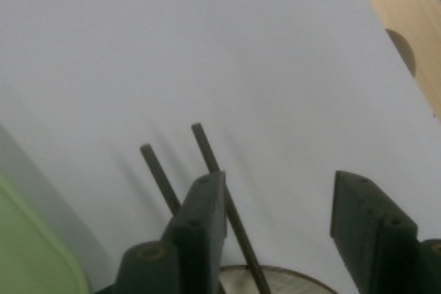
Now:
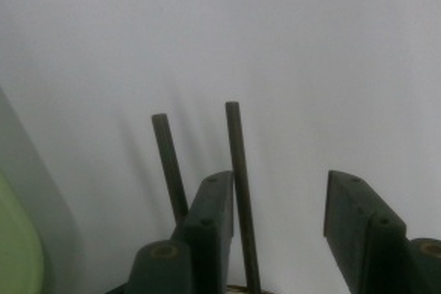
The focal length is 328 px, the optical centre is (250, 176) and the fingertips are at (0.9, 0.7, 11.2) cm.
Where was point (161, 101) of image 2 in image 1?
[145, 137]
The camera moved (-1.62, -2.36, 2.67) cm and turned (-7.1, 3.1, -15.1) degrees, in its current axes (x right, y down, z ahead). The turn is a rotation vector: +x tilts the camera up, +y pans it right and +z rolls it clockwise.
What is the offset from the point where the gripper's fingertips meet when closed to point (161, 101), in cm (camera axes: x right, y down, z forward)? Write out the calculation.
Match in image 1: (145, 137)
Lens distortion: small
Corrected for the turn = (145, 137) rotated by (7.1, -3.1, 15.1) degrees = (142, 64)
Disparity in y = 64 - 101 = -37 px
Pixels from centre = 64 - 176 = -112 px
Depth = (focal length * move down - pixels from centre * move ahead) / disparity = (328 * (-2.36) - (-112) * 2.67) / (-37) = (-774.08 - (-299.04)) / (-37) = -475.04 / (-37) = 12.8 cm
Right of the camera = (x - centre x) * depth / focal length = (161 - 250) * 12.8 / 328 = -3.5 cm
Down from the camera = (y - centre y) * depth / focal length = (101 - 176) * 12.8 / 328 = -2.9 cm
Offset = (right, down, depth) - fingertips = (-3.5, -2.9, 12.8) - (0.9, 0.7, 11.2) = (-4.4, -3.6, 1.6) cm
Between the fingers? no
